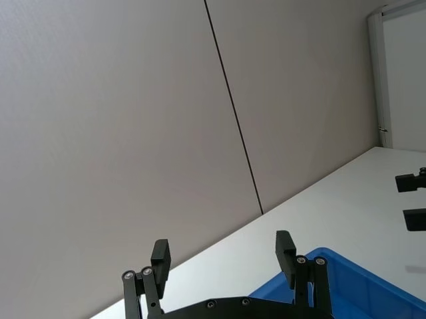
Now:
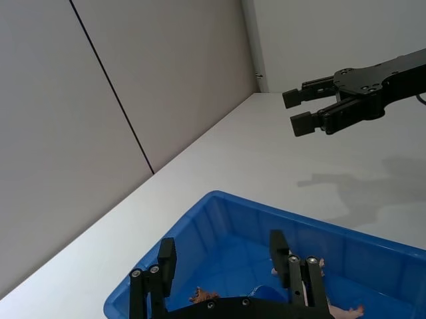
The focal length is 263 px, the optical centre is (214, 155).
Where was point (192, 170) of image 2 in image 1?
[300, 218]
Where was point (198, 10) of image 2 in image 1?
[325, 69]
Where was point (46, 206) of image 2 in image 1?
[178, 225]
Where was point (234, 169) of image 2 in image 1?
[345, 226]
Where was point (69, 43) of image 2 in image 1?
[216, 101]
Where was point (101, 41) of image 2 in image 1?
[239, 99]
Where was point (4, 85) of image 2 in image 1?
[170, 131]
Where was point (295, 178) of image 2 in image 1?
[417, 253]
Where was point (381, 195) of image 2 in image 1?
out of view
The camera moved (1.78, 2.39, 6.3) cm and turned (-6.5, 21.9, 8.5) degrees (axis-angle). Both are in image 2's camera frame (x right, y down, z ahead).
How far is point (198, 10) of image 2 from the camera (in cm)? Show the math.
Match in image 1: (325, 69)
Lens distortion: small
With the camera's turn undone = (325, 69) rotated by (6.5, -21.9, -8.5) degrees = (206, 34)
Shift in y = 34 - 10 = 24 px
Pixels from centre = 34 - 155 = -121 px
Depth = (focal length × move down - pixels from centre × move ahead) / shift = (263 × 2.39 - (-121) × 6.3) / 24 = (628.57 - (-762.3)) / 24 = 1390.87 / 24 = 58.0 cm
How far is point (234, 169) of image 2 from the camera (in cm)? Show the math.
Match in image 1: (345, 226)
Lens distortion: small
With the camera's turn undone = (345, 226) rotated by (6.5, -21.9, -8.5) degrees = (240, 178)
Shift in y = 178 - 169 = 9 px, too small to triangulate
Estimated depth ≈ 49.2 cm
